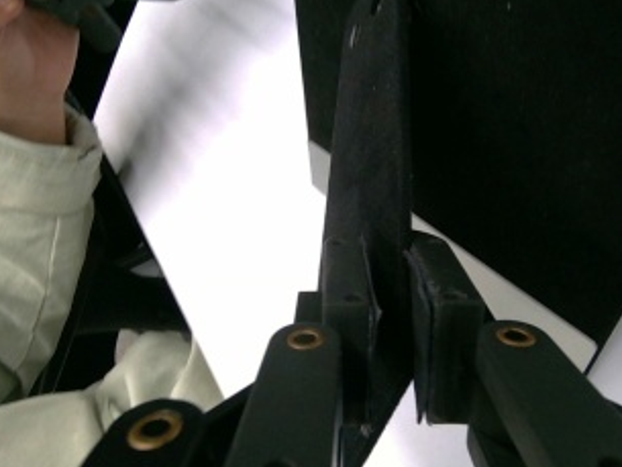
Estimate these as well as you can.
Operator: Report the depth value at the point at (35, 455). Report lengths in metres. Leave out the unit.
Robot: 0.31
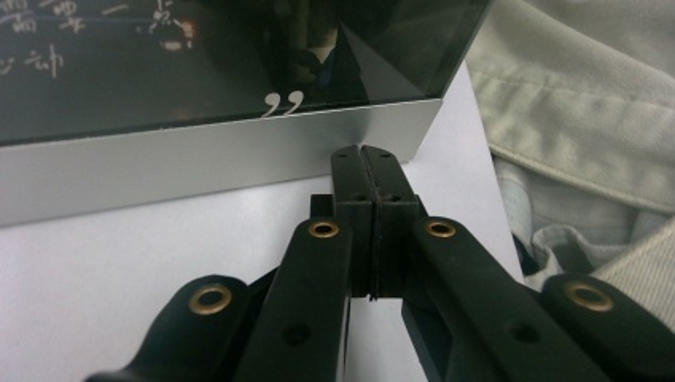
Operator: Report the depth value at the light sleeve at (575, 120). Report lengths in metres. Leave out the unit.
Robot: 0.15
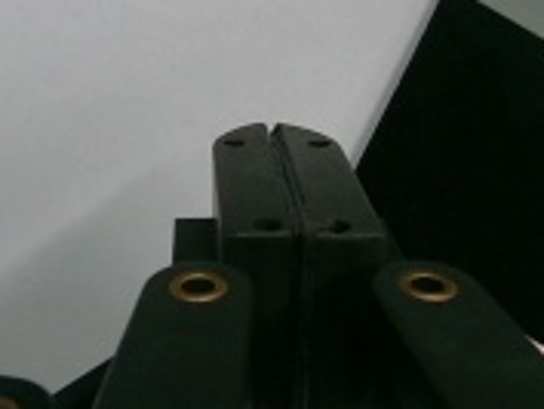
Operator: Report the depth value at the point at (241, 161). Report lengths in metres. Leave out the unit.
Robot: 0.11
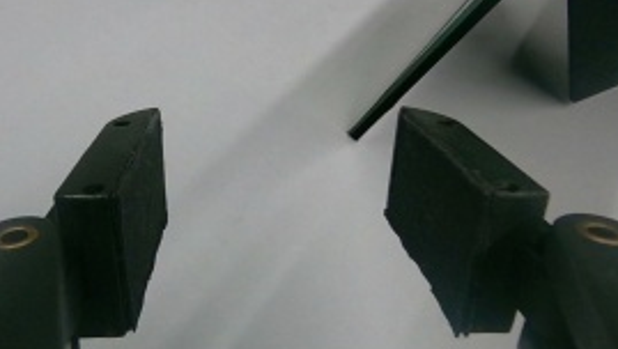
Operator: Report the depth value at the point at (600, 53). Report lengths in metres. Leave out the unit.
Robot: 0.25
